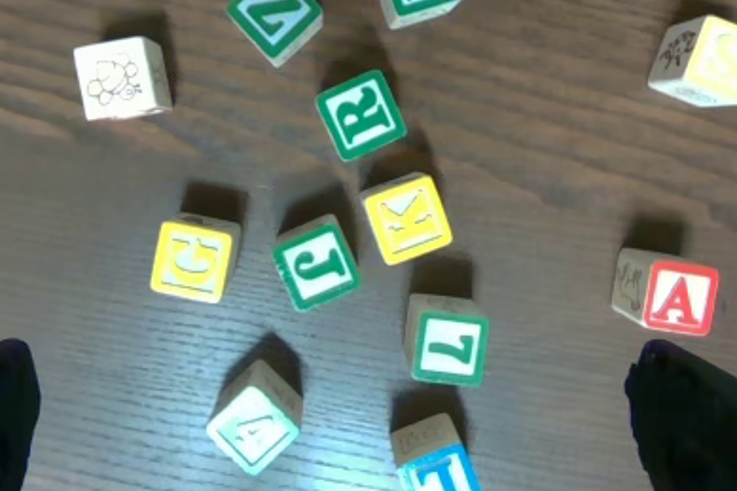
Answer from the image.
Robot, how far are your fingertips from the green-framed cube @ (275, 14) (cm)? 18.4
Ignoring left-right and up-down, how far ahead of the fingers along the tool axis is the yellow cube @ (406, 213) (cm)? 15.0
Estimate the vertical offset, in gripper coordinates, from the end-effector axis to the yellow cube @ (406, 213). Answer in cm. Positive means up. -6.0
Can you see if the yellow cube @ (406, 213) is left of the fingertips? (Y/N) N.
